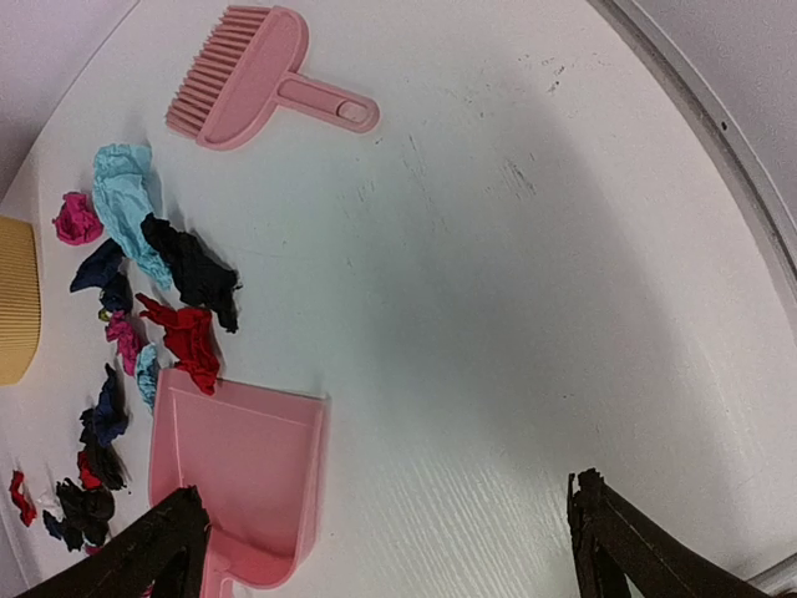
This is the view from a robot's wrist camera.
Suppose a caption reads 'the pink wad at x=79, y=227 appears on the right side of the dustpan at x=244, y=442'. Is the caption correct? No
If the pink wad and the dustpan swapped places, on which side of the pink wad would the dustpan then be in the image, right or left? Left
